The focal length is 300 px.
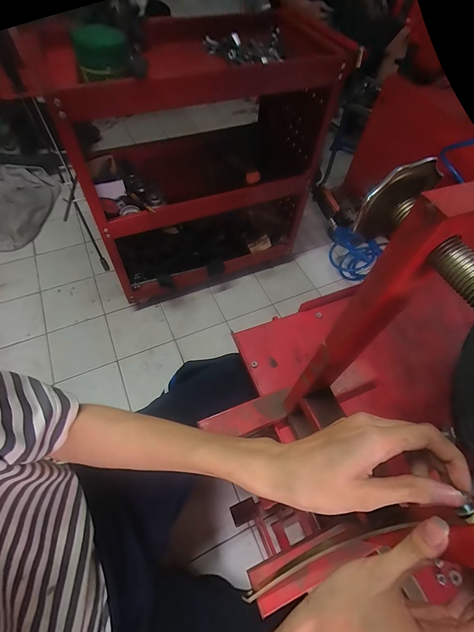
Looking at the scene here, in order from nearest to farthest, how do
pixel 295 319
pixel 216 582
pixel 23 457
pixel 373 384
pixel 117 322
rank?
pixel 23 457 → pixel 373 384 → pixel 295 319 → pixel 216 582 → pixel 117 322

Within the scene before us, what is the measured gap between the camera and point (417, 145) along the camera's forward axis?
1164 millimetres

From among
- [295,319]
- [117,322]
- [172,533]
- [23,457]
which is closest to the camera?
[23,457]

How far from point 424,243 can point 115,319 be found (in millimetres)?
1105

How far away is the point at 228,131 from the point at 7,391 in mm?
1117

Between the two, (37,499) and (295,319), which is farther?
(295,319)

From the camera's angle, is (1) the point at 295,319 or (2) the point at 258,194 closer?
(1) the point at 295,319

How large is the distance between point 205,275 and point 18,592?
0.947m

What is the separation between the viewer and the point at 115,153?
3.067ft

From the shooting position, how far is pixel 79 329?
1.099 m

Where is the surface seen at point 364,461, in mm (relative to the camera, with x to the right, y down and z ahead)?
(89, 102, 209)

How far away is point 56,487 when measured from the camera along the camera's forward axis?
0.355m

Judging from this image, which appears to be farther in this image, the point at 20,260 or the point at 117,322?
the point at 20,260

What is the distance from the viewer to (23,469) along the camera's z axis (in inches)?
11.21

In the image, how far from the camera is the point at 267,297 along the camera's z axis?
122.6cm

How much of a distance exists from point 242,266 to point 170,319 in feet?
1.170

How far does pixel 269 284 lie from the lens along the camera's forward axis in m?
1.254

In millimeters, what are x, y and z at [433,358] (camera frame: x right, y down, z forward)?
(356, 77, 541)

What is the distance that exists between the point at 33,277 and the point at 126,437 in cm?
123.0

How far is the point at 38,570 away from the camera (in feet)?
1.076

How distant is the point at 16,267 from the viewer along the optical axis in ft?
4.149

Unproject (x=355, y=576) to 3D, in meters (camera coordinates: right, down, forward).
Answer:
(0.086, 0.189, 0.216)

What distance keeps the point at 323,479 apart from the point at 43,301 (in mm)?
1271
